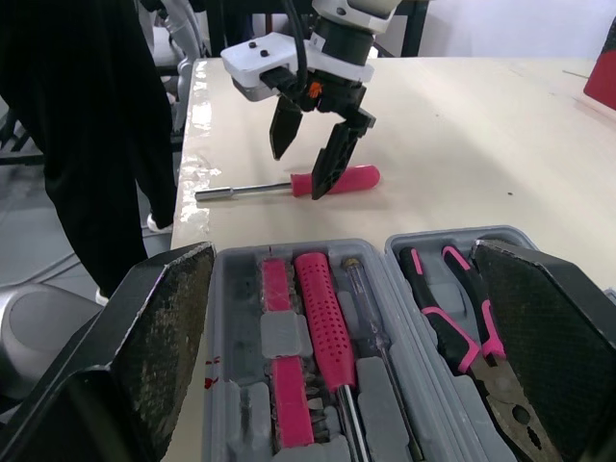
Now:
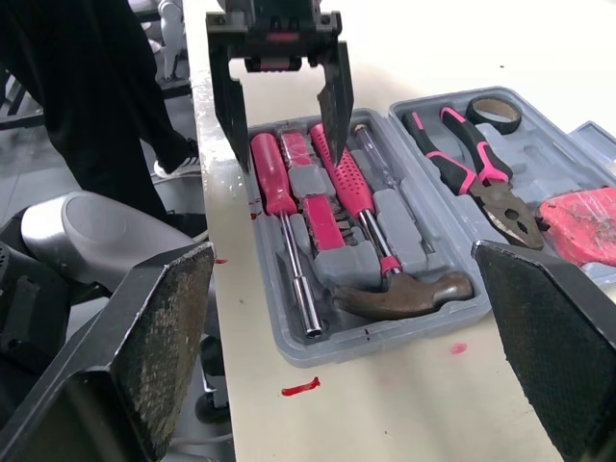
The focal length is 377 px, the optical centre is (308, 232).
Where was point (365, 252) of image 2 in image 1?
[336, 456]
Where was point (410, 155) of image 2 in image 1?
[404, 311]
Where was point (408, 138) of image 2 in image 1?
[404, 285]
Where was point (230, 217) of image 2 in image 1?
hidden
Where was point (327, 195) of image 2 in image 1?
[302, 358]
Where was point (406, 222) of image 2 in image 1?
[392, 412]
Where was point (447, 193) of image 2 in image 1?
[443, 373]
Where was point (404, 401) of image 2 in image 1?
out of view
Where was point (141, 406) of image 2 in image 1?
on the gripper
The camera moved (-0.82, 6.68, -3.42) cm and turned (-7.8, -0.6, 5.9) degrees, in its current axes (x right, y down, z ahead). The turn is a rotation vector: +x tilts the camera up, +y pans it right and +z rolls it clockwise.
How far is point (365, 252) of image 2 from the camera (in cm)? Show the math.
In image 1: (336, 456)
Lens distortion: small
Without the rotation = (336, 456) rotated by (7.8, 0.6, -5.9) degrees = (357, 388)
Shift in y = 388 - 252 = 136 px
Pixels from centre = 388 - 232 = 156 px
Depth = (focal length * move down - pixels from centre * move ahead) / shift = (377 * 6.68 - 156 * (-3.42)) / 136 = (2518.36 - (-533.52)) / 136 = 3051.88 / 136 = 22.4 cm
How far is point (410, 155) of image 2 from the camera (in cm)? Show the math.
In image 1: (404, 311)
Lens distortion: small
Without the rotation = (404, 311) rotated by (7.8, 0.6, -5.9) degrees = (411, 249)
Shift in y = 249 - 155 = 94 px
Pixels from centre = 249 - 232 = 17 px
Depth = (focal length * move down - pixels from centre * move ahead) / shift = (377 * 6.68 - 17 * (-3.42)) / 94 = (2518.36 - (-58.14)) / 94 = 2576.5 / 94 = 27.4 cm
